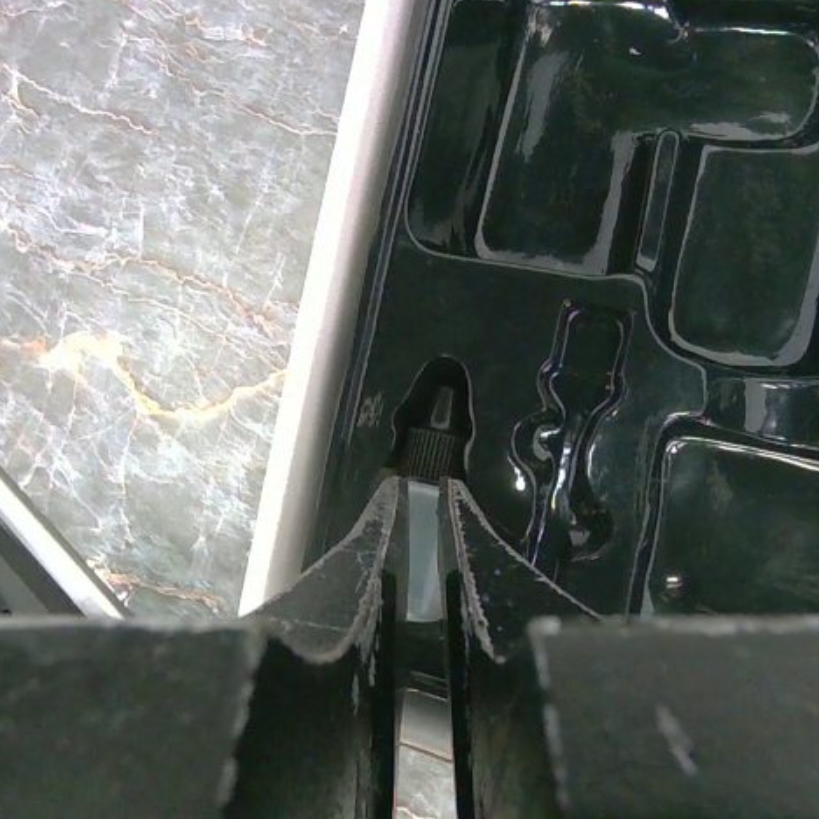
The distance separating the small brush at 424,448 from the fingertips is 1.1 centimetres.
